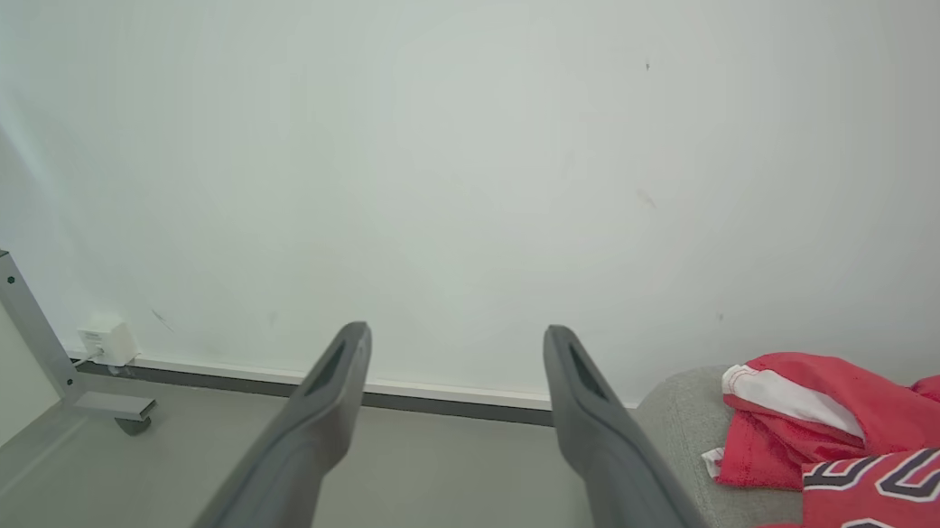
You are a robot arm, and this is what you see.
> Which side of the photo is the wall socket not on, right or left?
right
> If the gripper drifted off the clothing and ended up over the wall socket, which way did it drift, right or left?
left
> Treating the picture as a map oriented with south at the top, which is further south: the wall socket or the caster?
the wall socket
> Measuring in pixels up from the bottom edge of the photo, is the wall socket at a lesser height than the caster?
no
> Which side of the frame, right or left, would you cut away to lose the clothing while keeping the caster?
right
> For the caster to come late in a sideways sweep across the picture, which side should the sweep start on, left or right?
right
